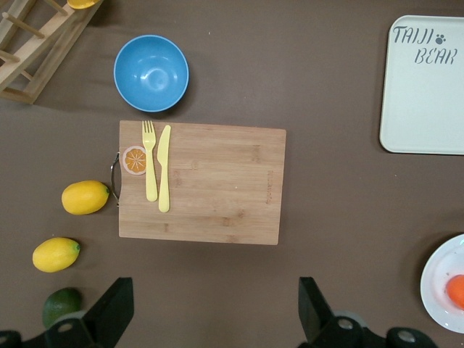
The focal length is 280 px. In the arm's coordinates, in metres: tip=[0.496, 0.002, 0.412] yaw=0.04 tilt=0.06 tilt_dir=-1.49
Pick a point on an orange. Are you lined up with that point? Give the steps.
Orange: at (134, 157)
Where the gripper would land: (228, 178)
Gap right in the picture ≈ -0.185 m
Gap up in the picture ≈ 0.047 m
Picture right, in the arm's axes = (cos(yaw), sin(yaw)) = (cos(0.04), sin(0.04)) = (0.999, 0.040)
Picture up, in the arm's axes = (-sin(yaw), cos(yaw)) = (-0.040, 0.999)
Move = gap right × picture right + gap up × picture up = -0.185 × (0.999, 0.040) + 0.047 × (-0.040, 0.999) = (-0.187, 0.040) m
New position = tip + move = (0.496, 0.002) + (-0.187, 0.040) = (0.309, 0.042) m
Distance to move = √((-0.187)² + 0.040²) = 0.191 m
Lined up (within 0.02 m)? 0.191 ≥ 0.02, so no
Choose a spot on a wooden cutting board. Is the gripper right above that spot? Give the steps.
Wooden cutting board: at (226, 168)
Where the gripper would land: (228, 178)
Gap right in the picture ≈ -0.004 m
Gap up in the picture ≈ 0.020 m
Picture right, in the arm's axes = (cos(yaw), sin(yaw)) = (cos(0.04), sin(0.04)) = (0.999, 0.040)
Picture up, in the arm's axes = (-sin(yaw), cos(yaw)) = (-0.040, 0.999)
Move = gap right × picture right + gap up × picture up = -0.004 × (0.999, 0.040) + 0.020 × (-0.040, 0.999) = (-0.005, 0.020) m
New position = tip + move = (0.496, 0.002) + (-0.005, 0.020) = (0.491, 0.022) m
Distance to move = √((-0.005)² + 0.020²) = 0.021 m
Lined up (within 0.02 m)? 0.021 ≥ 0.02, so no
